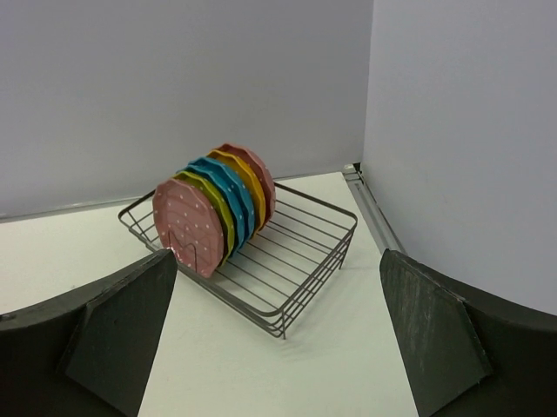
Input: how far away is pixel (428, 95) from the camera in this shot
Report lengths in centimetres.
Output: 52.7 centimetres
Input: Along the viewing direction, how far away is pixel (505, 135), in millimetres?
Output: 379 millimetres
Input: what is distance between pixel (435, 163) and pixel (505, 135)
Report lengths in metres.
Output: 0.159 metres
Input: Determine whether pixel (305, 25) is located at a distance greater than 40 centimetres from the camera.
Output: yes
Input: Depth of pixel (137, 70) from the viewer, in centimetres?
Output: 71.1 centimetres
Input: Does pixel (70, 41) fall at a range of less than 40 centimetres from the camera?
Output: no
